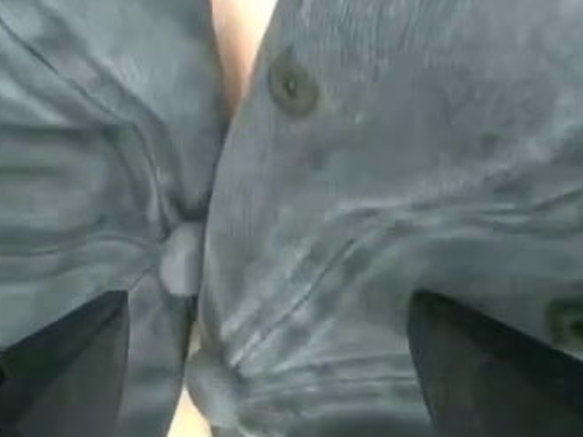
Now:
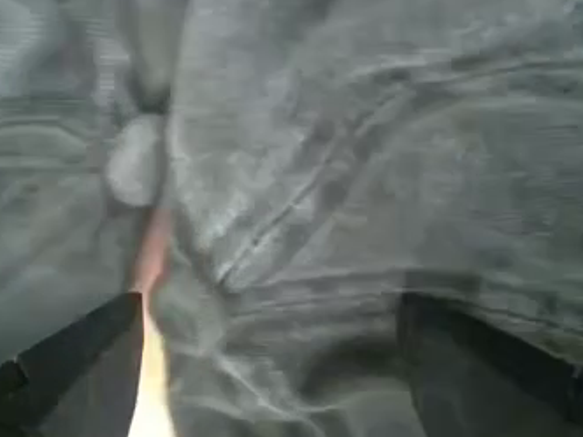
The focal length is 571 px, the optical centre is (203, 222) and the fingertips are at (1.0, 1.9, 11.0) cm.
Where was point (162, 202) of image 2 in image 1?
[200, 295]
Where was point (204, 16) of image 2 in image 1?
[230, 158]
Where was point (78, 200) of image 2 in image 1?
[138, 294]
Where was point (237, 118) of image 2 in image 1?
[253, 237]
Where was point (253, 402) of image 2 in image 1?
out of view
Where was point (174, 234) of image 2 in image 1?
[206, 324]
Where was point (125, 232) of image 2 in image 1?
[177, 317]
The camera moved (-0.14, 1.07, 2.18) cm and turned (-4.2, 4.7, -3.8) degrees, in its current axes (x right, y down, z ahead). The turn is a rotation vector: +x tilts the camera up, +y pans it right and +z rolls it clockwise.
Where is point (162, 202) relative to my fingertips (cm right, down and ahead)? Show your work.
Same point in image 1: (200, 295)
Lens distortion: small
Corrected for the turn = (200, 295) rotated by (4.2, -4.7, 3.8) degrees = (150, 251)
Parallax in y = 251 - 202 = 49 px
Pixels from centre = 251 - 222 = 29 px
Depth = (focal length * move down - pixels from centre * move ahead) / parallax = (571 * 1.07 - 29 * 2.18) / 49 = (610.97 - 63.22) / 49 = 547.75 / 49 = 11.2 cm
Right of the camera = (x - centre x) * depth / focal length = (162 - 203) * 11.2 / 571 = -0.8 cm
Down from the camera = (y - centre y) * depth / focal length = (202 - 222) * 11.2 / 571 = -0.4 cm
Offset = (right, down, depth) - fingertips = (-0.8, -0.4, 11.2) - (1.0, 1.9, 11.0) = (-1.8, -2.3, 0.2) cm
If I closed now, would that point be between the fingertips? no
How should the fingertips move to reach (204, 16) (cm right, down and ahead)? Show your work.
Same point in image 1: (230, 158)
Lens distortion: small
Corrected for the turn = (230, 158) rotated by (4.2, -4.7, 3.8) degrees = (189, 116)
Parallax in y = 116 - 16 = 100 px
Pixels from centre = 116 - 222 = -106 px
Depth = (focal length * move down - pixels from centre * move ahead) / parallax = (571 * 1.07 - (-106) * 2.18) / 100 = (610.97 - (-231.08)) / 100 = 842.05 / 100 = 8.4 cm
Right of the camera = (x - centre x) * depth / focal length = (204 - 203) * 8.4 / 571 = 0.0 cm
Down from the camera = (y - centre y) * depth / focal length = (16 - 222) * 8.4 / 571 = -3.0 cm
Offset = (right, down, depth) - fingertips = (0.0, -3.0, 8.4) - (1.0, 1.9, 11.0) = (-1.0, -4.9, -2.6) cm
If I closed now, would that point be between the fingertips? no
